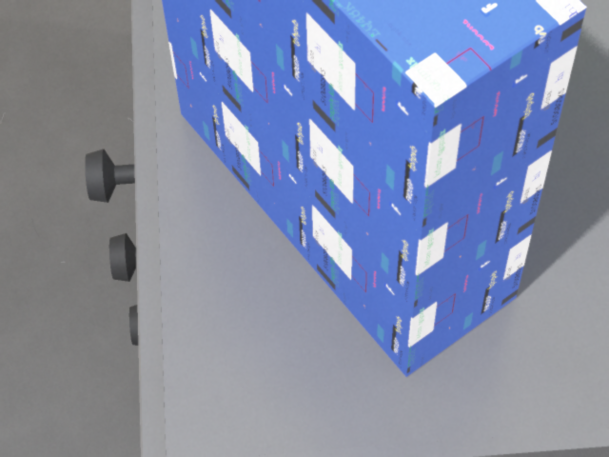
Which is closer to the camera if you compare the box at pixel (386,142) and the point at (102,257)? Answer in a sentence. Of the box at pixel (386,142) and the point at (102,257), the shallower in depth is the box at pixel (386,142).
For the log: distance between the point at (131,326) and the box at pixel (386,142)? Answer in a sentence. The distance from the point at (131,326) to the box at pixel (386,142) is 42.4 cm.
Find the distance between the point at (102,257) and the point at (383,447). Answer in a sentence. The point at (383,447) lies at a distance from the point at (102,257) of about 40.7 cm.
How far would I have to move to get from the point at (449,365) to the point at (343,92) in a straight line? Answer in a sentence. The Euclidean distance from the point at (449,365) to the point at (343,92) measures 17.7 cm.
How far away does the point at (456,403) sit from the point where this was shot? Answer in a sentence. From where the picture was taken, the point at (456,403) is about 63.3 cm away.
